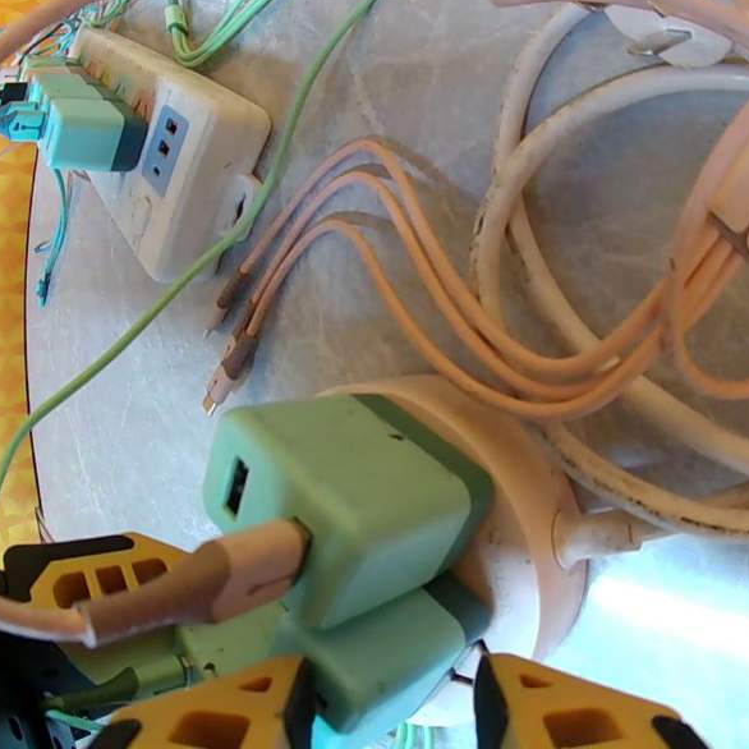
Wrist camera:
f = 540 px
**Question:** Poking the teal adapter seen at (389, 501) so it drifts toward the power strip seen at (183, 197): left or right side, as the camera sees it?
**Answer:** right

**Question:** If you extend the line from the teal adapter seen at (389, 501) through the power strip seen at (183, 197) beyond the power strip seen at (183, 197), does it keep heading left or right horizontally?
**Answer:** left

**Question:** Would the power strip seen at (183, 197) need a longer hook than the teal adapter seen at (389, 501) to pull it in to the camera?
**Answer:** yes

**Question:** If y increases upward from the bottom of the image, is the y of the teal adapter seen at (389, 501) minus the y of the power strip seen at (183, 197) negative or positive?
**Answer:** negative

